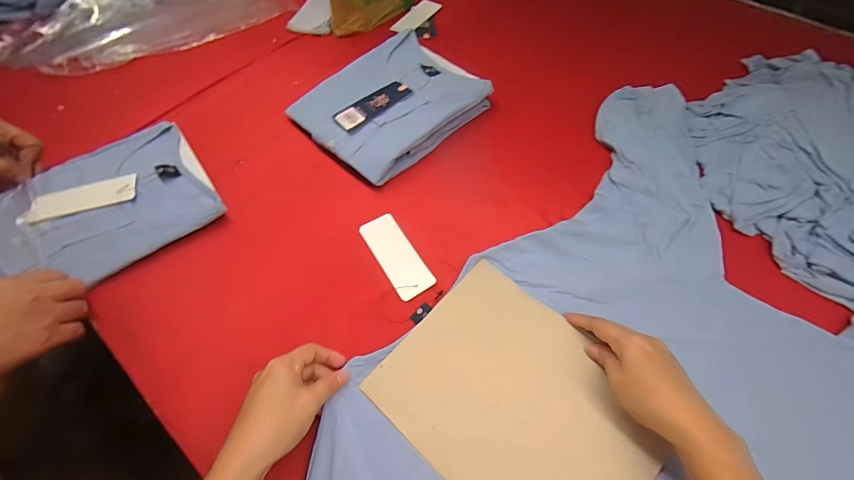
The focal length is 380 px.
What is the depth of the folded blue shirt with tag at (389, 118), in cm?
60.0
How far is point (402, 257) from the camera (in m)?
0.477
